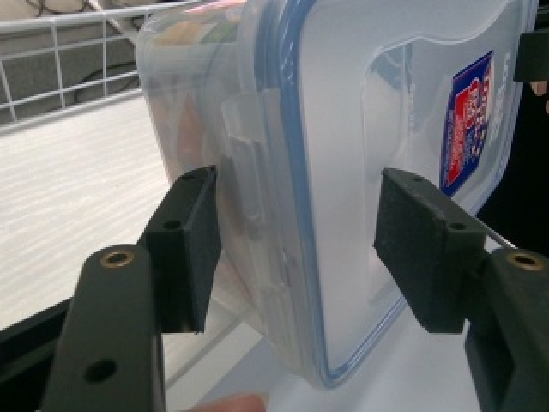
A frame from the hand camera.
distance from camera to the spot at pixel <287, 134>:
8.9 cm.
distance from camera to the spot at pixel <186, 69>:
10.8 cm.
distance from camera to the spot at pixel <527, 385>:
5.2 cm.
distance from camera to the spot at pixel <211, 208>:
9.9 cm.
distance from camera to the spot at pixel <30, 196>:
17.5 cm.
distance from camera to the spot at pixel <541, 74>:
18.3 cm.
